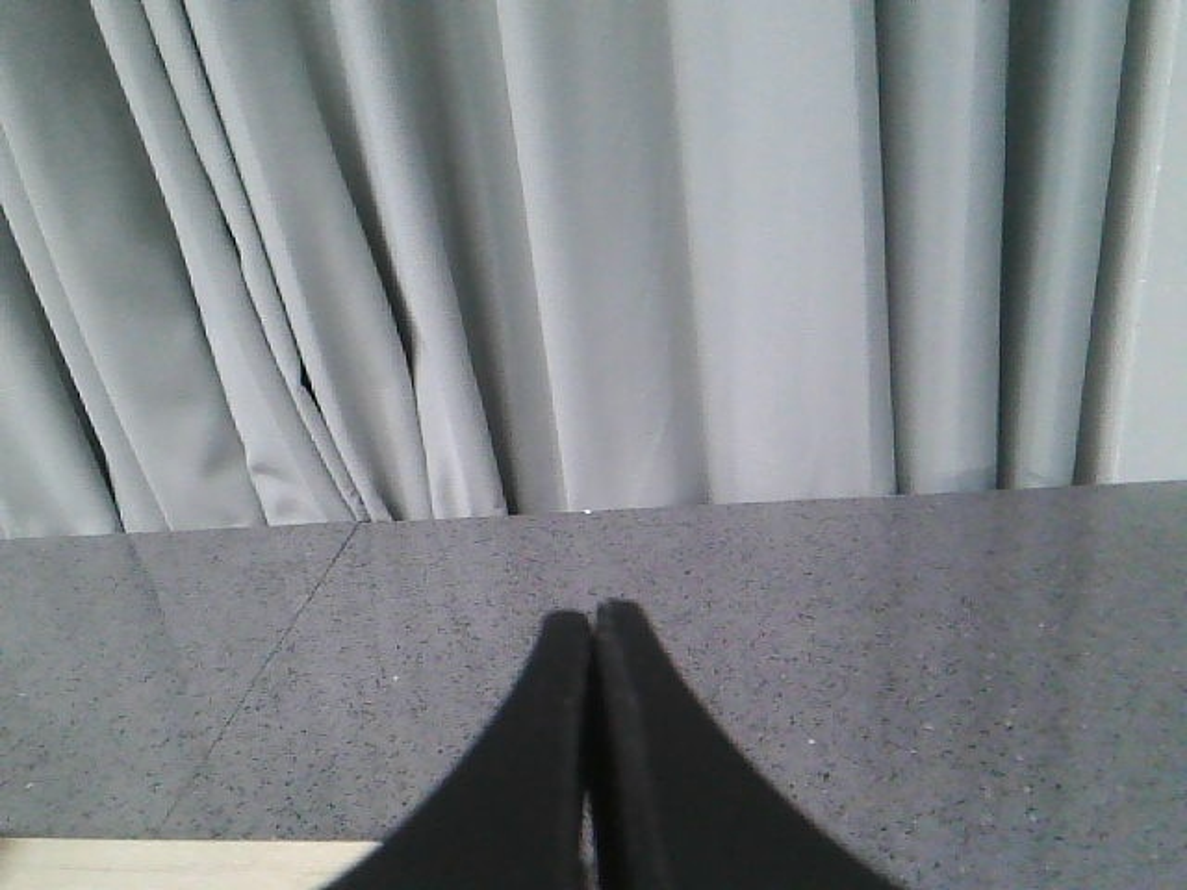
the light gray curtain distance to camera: 25 inches
